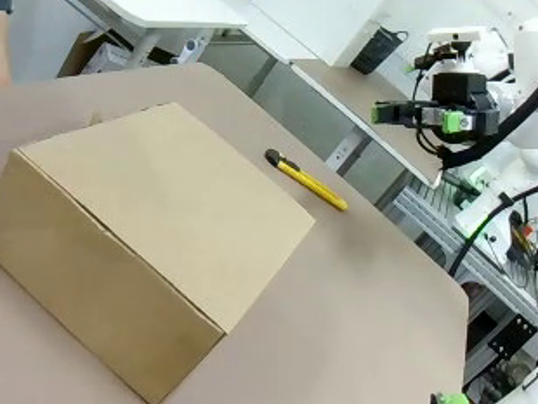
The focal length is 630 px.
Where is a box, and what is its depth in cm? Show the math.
Location: (134, 222)
Edge pixels: (49, 139), (242, 314)
Size in pixels = √((242 - 49)² + (314 - 139)²) = 261 px
Actual size ≈ 17.3 cm
Distance from the camera = focal length · actual size / size in pixels = 630 · 17.3 / 261 = 41.8 cm
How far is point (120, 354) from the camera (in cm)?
40.0
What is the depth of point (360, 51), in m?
2.29
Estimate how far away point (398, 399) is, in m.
0.60
